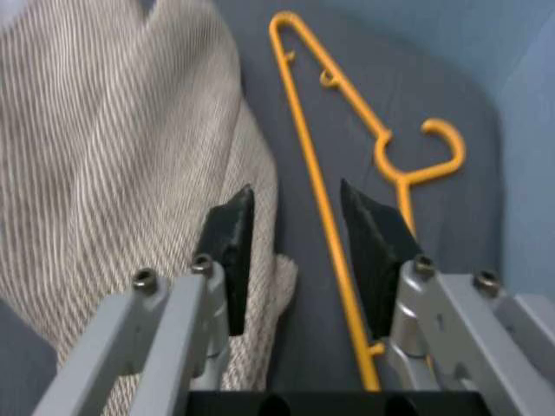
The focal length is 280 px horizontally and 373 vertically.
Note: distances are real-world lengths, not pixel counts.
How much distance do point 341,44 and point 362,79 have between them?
0.062m

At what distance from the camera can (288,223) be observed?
305mm

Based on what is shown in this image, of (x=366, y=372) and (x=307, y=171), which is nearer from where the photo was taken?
(x=366, y=372)

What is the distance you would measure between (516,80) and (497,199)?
0.550 ft

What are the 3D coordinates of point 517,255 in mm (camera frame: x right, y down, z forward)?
(261, 39, 298)

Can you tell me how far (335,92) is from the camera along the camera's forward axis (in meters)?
0.379

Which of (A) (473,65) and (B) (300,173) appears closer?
(B) (300,173)

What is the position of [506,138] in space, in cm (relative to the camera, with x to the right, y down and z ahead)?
(32.8, -7.3, 39.4)

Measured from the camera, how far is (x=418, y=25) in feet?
1.544

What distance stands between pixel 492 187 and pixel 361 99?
0.185 meters

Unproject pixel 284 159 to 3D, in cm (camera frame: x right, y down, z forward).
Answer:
(1.3, -4.2, 33.5)

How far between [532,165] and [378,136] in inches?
6.96

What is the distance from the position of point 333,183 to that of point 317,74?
0.132 meters

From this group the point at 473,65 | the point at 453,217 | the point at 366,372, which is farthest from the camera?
the point at 473,65

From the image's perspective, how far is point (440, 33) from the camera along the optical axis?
46.2 centimetres

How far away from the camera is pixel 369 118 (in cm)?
35.7

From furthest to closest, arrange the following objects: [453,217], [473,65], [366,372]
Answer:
[473,65]
[453,217]
[366,372]

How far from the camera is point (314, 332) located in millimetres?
264

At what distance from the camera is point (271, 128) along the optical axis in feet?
1.155

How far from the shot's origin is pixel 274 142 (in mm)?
344

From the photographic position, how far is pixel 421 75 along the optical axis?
1.393 feet

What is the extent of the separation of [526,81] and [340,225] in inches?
12.83

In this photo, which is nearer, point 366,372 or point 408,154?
point 366,372
